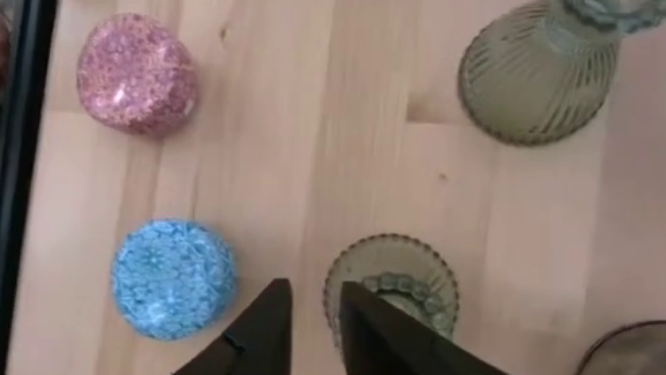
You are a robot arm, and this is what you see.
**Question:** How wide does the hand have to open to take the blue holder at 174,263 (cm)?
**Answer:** 6.4 cm

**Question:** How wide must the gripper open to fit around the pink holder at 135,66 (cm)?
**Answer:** 6.6 cm

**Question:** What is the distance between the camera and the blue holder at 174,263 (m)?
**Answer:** 0.220 m

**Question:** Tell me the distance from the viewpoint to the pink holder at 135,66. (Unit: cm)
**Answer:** 23.0 cm

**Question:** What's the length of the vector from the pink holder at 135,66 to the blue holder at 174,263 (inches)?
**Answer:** 4.2 in

